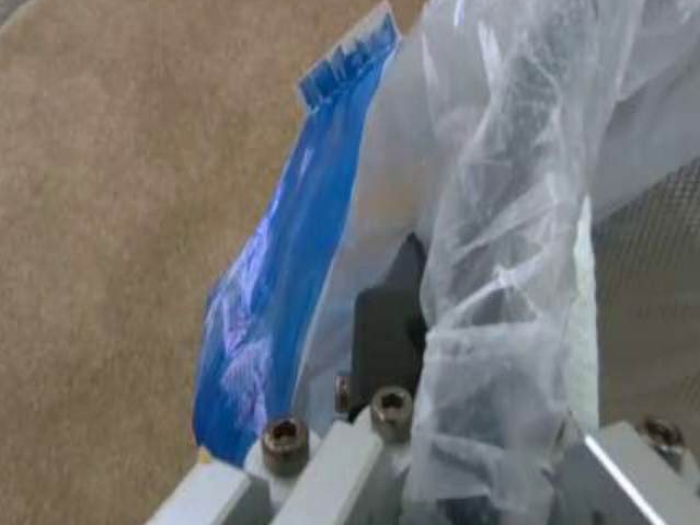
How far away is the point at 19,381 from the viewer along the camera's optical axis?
0.45 m

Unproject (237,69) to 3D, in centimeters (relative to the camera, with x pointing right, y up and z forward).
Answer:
(-13.8, 18.2, 68.7)

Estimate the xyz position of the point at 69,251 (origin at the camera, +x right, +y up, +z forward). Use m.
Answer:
(-0.261, 0.007, 0.518)

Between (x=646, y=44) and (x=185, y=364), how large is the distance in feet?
1.47

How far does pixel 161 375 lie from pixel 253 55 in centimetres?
35.8

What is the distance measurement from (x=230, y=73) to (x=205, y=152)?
10.9cm

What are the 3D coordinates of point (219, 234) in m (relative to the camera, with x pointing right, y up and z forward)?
(-0.132, 0.022, 0.564)

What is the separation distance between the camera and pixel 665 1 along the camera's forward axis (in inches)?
4.22

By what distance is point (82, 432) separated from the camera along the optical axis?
1.459 feet

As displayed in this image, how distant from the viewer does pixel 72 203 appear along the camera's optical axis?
0.54 metres

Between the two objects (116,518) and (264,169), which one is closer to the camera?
(116,518)

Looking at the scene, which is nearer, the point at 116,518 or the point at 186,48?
the point at 116,518

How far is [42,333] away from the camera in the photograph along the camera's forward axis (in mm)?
475

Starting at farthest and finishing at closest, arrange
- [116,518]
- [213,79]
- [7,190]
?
[213,79] > [7,190] > [116,518]

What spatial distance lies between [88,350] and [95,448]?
7.0 centimetres

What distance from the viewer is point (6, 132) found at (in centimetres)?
56.3

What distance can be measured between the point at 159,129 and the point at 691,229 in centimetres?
55.3

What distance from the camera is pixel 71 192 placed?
0.55 meters

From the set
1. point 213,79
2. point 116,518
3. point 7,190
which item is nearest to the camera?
point 116,518

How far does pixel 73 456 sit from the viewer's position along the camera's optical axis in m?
0.43

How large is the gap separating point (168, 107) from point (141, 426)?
0.968ft

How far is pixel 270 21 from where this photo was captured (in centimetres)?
74.6
